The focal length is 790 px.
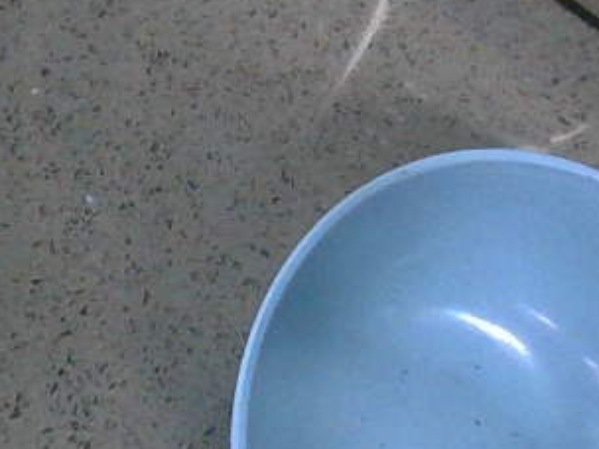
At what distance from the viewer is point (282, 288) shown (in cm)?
14.8

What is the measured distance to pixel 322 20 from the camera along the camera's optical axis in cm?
25.1

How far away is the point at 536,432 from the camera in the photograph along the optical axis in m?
0.214

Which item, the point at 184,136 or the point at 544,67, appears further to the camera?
the point at 544,67

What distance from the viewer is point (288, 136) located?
0.761 ft

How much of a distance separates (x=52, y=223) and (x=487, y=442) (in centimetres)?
13.0

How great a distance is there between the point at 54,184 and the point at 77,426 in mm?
64

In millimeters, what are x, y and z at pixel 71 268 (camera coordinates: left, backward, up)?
(58, -198, -11)

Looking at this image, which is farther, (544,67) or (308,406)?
(544,67)

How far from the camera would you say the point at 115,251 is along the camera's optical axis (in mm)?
203

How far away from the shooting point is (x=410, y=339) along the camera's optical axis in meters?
0.209

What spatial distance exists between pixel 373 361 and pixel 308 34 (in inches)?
4.07

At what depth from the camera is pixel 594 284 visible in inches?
7.97

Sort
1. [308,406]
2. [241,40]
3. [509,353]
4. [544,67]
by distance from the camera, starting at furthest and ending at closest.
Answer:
1. [544,67]
2. [241,40]
3. [509,353]
4. [308,406]

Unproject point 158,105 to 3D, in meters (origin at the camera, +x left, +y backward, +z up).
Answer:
(0.039, -0.223, 0.033)

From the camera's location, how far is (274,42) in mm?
243

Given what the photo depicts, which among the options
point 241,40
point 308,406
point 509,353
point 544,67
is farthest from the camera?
point 544,67

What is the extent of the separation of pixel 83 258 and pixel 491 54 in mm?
149

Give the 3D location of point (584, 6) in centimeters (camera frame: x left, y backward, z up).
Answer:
(-9.2, -27.0, 7.0)

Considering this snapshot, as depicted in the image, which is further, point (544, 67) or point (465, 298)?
point (544, 67)

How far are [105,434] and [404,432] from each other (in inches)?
3.08

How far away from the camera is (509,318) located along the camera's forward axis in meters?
0.214

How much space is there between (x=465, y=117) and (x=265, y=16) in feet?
0.227
